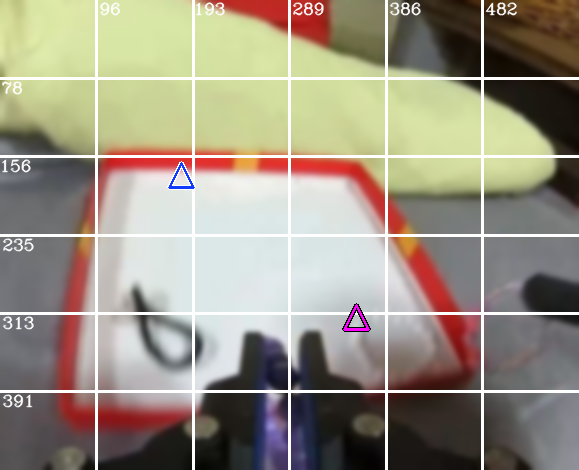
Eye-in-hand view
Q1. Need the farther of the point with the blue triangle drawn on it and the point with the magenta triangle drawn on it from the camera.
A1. point with the blue triangle drawn on it

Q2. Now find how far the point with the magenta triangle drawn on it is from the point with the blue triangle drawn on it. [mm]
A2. 222

